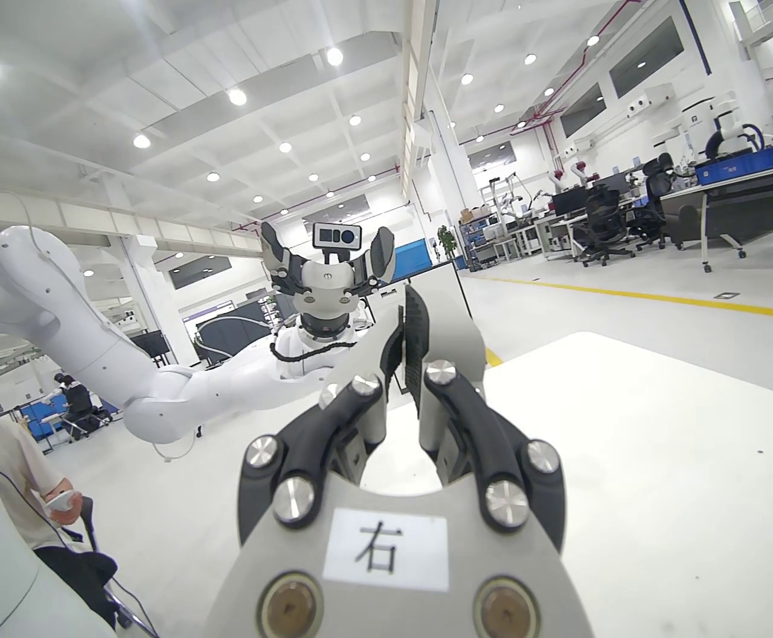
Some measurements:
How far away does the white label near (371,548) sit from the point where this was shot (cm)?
About 5.2 cm from the camera.
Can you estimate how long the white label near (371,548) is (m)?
Roughly 0.023 m at its longest.
